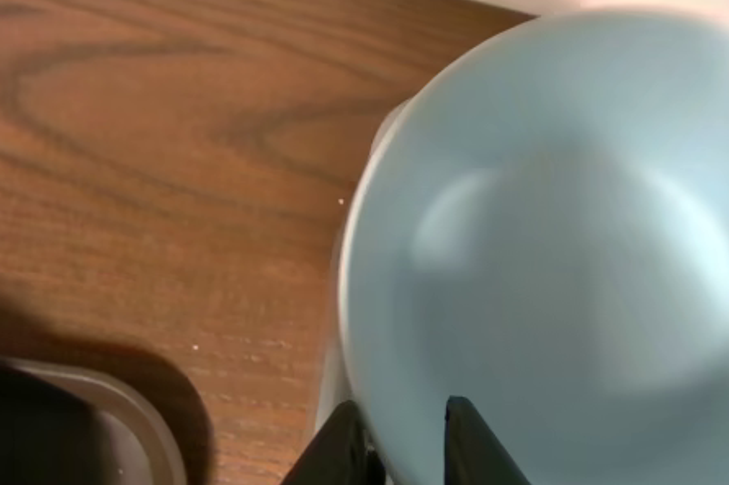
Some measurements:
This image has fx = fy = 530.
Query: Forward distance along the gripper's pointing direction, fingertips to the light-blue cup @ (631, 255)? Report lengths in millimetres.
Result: Around 50 millimetres.
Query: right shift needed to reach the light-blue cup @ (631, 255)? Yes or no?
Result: Yes.
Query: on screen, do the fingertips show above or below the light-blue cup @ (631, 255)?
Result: Below.
